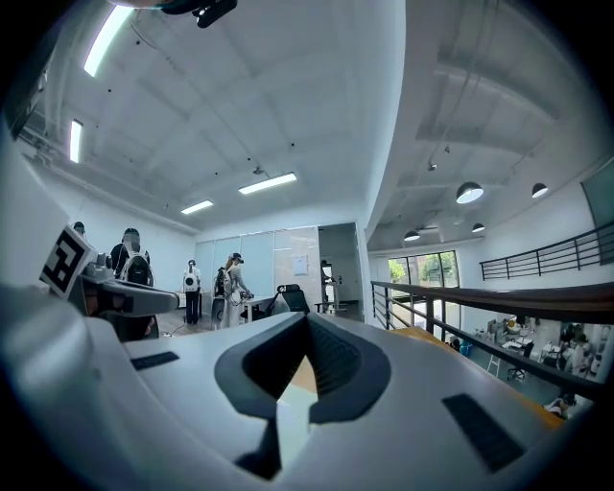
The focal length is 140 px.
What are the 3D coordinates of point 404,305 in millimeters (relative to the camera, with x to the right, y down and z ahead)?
(1067, 719, 1337)

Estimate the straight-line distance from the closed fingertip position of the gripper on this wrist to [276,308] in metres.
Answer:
3.407

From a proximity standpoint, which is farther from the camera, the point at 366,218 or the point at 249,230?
the point at 249,230

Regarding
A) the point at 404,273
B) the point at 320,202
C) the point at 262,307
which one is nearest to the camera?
the point at 262,307

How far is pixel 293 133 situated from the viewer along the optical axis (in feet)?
7.601

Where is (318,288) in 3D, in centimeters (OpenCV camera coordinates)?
(21.5, 102.8, 300.7)

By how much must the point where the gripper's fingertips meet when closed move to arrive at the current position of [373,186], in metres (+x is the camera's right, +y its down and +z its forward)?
(0.973, -0.852, 1.827)

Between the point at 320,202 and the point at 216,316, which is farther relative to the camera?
the point at 320,202

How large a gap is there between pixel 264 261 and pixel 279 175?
2065 millimetres

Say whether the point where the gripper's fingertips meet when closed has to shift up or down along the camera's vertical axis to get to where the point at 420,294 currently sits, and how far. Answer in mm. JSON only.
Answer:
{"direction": "down", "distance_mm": 383}

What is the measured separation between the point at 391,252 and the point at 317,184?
3.957 m

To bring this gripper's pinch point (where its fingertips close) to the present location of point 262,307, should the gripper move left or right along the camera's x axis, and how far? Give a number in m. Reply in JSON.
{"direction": "left", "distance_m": 1.006}

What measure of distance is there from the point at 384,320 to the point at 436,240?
4.553 m

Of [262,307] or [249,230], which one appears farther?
[249,230]

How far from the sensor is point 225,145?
236.8cm

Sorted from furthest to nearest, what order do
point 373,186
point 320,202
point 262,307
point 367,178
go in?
1. point 320,202
2. point 262,307
3. point 367,178
4. point 373,186

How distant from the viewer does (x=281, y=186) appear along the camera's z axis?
3.679 meters

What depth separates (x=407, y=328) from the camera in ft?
2.341

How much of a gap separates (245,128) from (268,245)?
262.6cm

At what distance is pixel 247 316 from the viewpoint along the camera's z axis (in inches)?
97.99

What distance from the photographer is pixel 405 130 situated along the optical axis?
2.689 feet

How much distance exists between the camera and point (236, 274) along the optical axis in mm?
2361

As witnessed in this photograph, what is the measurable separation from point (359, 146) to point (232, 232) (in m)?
3.902

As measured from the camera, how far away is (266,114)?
1.909 m

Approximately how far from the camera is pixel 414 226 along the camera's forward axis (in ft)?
16.326

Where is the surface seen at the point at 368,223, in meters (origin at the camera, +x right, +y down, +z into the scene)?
(1.211, -0.335, 2.720)

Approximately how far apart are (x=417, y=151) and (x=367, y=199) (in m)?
1.570
